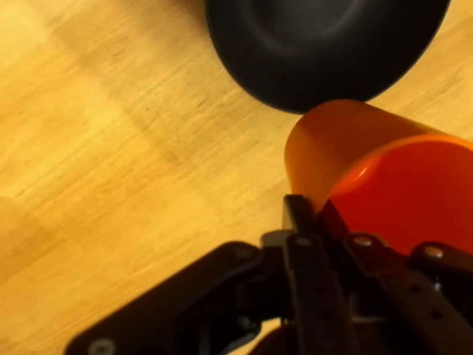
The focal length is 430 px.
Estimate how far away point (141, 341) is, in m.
0.087
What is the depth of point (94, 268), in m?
0.455
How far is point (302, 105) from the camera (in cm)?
32.5
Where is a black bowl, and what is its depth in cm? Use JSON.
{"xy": [322, 31], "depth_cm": 35.0}
